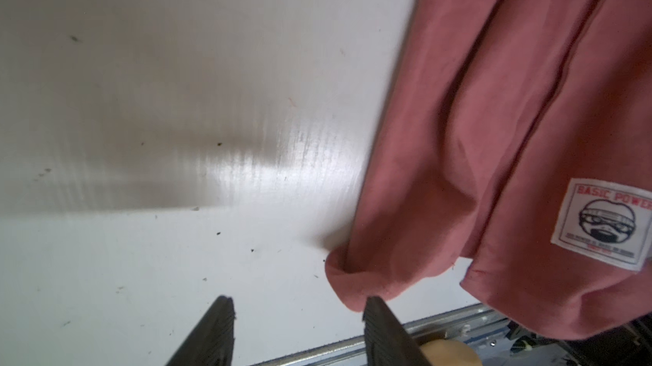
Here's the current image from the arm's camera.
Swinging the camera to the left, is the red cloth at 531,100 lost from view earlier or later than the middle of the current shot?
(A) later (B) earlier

B

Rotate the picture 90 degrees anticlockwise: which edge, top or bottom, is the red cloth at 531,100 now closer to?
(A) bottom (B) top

B

